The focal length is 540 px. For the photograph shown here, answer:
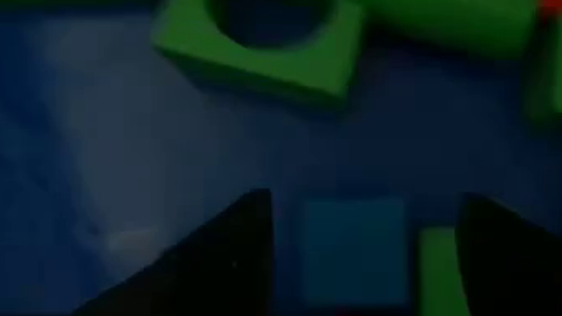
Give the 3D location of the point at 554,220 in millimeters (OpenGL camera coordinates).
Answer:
(89, -20, -169)

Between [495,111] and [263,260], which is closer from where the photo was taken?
[263,260]

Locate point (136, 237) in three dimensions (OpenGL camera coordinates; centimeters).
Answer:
(-4.8, -2.6, -18.5)

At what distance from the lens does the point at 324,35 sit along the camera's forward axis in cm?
15.5

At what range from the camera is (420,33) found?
16.1 cm

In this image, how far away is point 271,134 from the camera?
7.23 inches

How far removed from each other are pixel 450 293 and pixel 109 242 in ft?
0.363

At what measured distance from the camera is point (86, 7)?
0.193m

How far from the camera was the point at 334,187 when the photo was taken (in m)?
0.179

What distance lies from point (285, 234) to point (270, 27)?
0.071 metres

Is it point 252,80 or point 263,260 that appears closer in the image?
point 263,260

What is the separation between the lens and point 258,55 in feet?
0.516

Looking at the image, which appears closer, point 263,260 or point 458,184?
point 263,260

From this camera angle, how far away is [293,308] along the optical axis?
0.577 feet

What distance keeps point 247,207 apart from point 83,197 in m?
0.110

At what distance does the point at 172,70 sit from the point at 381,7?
7.7 cm

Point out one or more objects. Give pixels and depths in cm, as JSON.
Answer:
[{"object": "small blue block", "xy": [356, 247], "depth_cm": 15.3}]

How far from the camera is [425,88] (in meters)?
0.179
